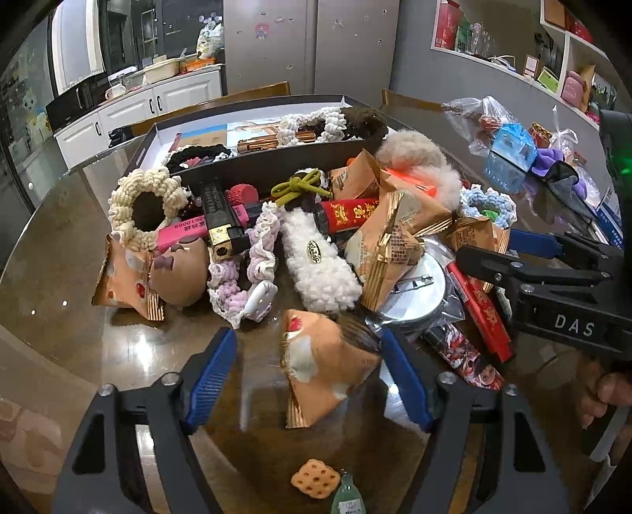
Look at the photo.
Q1. Could you work out the distance between the plastic bag located at column 484, row 117 and the fluffy white clip located at column 320, row 261 (mm)? Reply in plain English.
A1. That's roughly 735 mm.

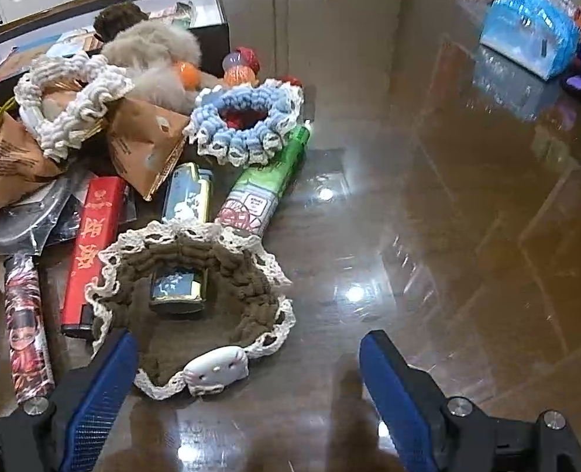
Q2. Could you work out the distance between the red lighter located at column 93, row 234 and the glossy brown table located at column 430, row 240 (mm)? Reply in plain English.
A2. That's roughly 155 mm.

